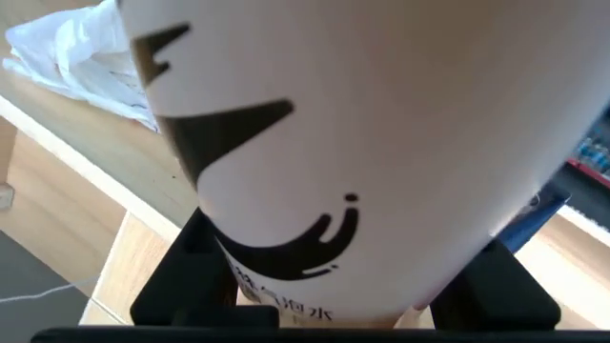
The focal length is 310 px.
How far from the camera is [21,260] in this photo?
41.01 inches

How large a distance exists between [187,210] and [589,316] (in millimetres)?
834

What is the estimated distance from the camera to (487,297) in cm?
6.8

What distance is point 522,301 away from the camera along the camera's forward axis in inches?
2.63

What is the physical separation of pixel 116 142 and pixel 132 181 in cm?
6.4

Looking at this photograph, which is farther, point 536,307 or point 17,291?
point 17,291

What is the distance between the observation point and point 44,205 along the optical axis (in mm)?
1069

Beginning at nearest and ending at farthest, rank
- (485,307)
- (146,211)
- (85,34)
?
1. (485,307)
2. (146,211)
3. (85,34)

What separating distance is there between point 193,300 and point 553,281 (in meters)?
0.828

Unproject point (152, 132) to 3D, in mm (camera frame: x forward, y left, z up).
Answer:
(378, 183, 46)

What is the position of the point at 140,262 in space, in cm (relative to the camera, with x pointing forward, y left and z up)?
(30.0, 15.7, -8.7)

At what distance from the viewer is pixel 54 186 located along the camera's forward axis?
102.9 centimetres

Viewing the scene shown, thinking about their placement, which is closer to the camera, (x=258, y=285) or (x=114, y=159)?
(x=258, y=285)

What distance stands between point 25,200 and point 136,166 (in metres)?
1.127

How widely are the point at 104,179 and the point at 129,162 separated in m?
0.036

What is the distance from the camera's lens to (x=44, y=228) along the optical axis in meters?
1.101

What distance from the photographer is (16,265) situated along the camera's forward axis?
1.023 metres

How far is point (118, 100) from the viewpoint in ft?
1.246

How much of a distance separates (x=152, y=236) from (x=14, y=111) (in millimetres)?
177

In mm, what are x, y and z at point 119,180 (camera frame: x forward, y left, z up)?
(288, 171, -9)

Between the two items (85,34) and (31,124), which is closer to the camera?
(31,124)

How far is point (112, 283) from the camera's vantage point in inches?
12.64

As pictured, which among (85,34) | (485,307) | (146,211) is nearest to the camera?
(485,307)
